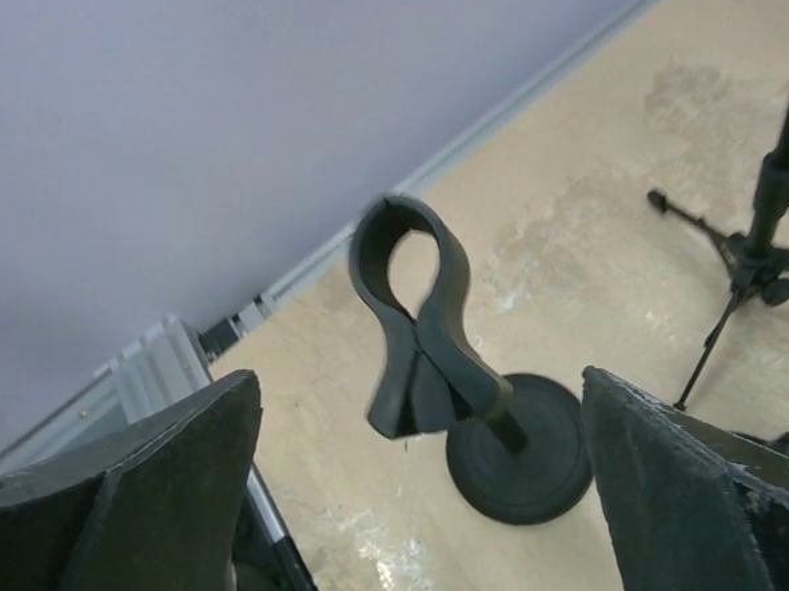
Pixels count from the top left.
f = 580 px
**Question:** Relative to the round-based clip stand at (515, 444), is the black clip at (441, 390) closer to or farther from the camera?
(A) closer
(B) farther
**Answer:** (A)

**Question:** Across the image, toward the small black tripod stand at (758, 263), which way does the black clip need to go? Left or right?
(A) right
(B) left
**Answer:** (A)

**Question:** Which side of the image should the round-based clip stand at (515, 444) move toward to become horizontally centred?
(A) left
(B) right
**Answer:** (A)

